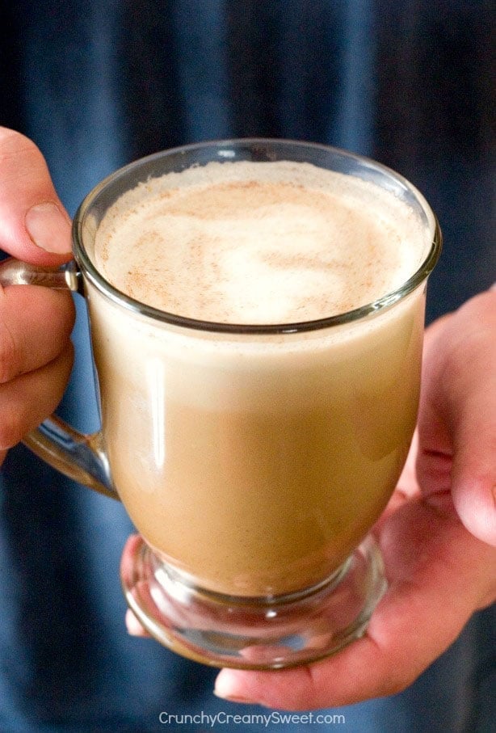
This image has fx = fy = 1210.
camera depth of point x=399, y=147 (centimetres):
40.3
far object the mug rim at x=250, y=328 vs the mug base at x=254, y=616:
mug base
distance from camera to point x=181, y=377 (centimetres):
27.1
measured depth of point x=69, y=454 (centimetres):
33.5
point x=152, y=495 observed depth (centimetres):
30.0
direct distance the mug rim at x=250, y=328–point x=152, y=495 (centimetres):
6.5
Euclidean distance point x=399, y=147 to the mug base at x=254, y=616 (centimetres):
16.5
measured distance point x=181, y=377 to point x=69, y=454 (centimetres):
7.6
